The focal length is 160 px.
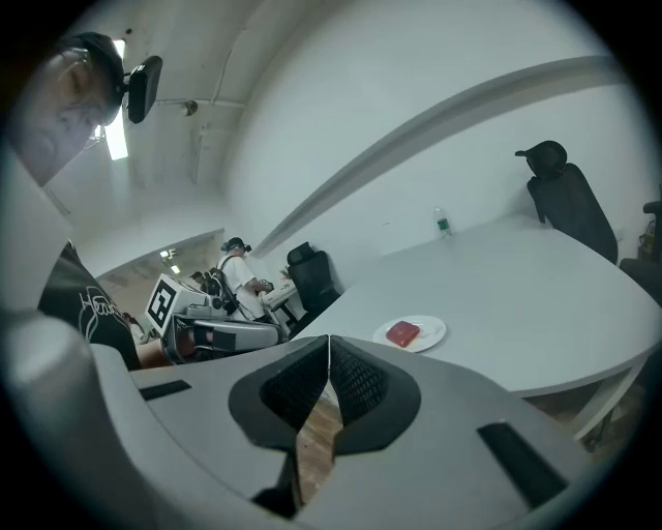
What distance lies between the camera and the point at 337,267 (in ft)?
5.232

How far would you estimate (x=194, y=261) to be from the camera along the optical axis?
4478mm

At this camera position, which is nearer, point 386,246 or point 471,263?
point 471,263

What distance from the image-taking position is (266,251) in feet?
7.726

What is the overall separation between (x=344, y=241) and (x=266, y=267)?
173.2cm

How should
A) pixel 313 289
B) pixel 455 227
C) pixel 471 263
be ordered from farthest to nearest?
pixel 313 289
pixel 455 227
pixel 471 263

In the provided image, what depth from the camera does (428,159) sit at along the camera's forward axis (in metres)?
0.771

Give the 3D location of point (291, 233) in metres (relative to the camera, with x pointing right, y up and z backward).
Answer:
(-0.478, 0.363, -1.821)

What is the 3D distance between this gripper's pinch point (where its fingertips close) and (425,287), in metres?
0.506

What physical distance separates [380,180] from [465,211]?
0.604 metres

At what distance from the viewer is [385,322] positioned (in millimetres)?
427

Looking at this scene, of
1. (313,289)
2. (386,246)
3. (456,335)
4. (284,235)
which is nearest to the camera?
(456,335)

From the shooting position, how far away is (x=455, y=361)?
0.669 feet

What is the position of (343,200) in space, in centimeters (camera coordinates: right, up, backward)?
(10.6, 52.7, -124.3)

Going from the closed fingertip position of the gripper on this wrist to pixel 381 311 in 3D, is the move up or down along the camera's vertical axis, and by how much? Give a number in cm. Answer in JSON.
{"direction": "down", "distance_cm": 10.4}

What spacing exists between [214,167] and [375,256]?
287.6 cm

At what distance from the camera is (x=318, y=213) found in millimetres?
1464

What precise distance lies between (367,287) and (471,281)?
45.7 cm

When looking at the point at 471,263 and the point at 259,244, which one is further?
the point at 259,244

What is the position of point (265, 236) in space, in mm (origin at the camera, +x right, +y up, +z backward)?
(-855, 354, -1932)

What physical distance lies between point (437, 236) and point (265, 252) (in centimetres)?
229.5

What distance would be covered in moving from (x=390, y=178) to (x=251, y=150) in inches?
64.02

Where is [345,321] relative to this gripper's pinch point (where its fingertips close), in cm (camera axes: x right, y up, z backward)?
(6.0, -15.4, -43.4)

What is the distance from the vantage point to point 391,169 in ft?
3.054

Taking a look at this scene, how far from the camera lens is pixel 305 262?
1631mm

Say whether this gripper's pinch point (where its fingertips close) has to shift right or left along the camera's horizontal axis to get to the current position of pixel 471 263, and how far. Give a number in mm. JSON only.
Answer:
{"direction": "right", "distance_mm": 509}

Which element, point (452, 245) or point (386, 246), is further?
point (386, 246)
